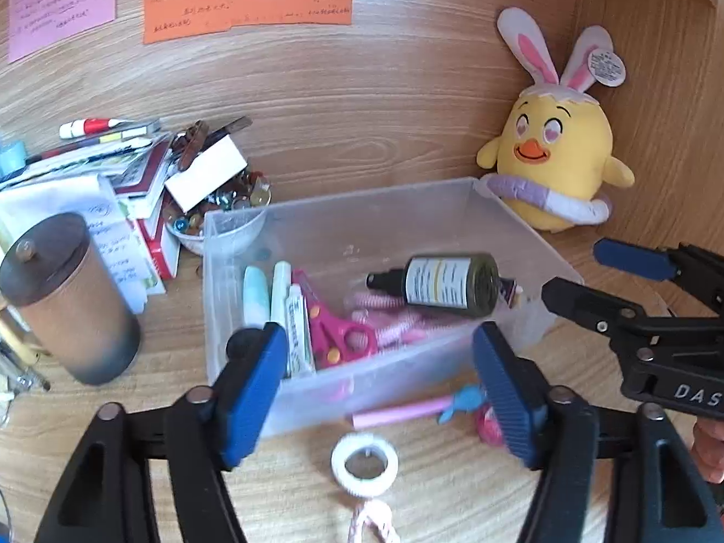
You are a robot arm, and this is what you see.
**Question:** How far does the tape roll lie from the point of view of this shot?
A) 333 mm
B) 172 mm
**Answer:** B

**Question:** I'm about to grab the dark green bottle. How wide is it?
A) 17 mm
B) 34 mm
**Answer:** B

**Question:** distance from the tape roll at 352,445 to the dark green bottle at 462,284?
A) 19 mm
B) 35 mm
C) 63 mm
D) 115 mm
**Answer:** D

